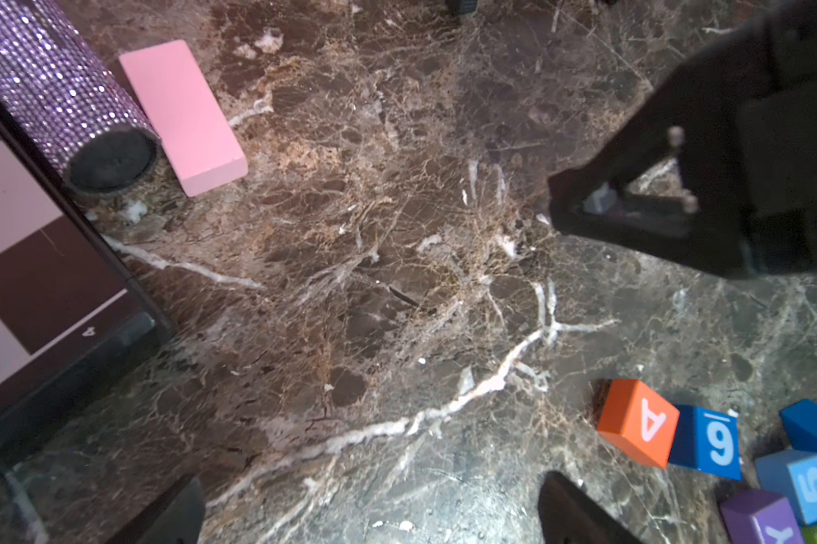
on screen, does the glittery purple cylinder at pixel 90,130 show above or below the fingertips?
Above.
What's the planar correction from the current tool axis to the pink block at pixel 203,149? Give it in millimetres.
Left 71 mm, up 74 mm.
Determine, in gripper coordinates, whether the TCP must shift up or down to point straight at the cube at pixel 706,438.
Down.
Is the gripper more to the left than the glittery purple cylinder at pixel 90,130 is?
No.
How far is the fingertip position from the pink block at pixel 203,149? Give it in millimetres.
139 mm.
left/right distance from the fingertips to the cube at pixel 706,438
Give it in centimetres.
Right 17.2 cm.
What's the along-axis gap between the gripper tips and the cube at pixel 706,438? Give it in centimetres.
6.3 cm.
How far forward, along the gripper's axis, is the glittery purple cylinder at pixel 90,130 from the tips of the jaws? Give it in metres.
0.066 m.
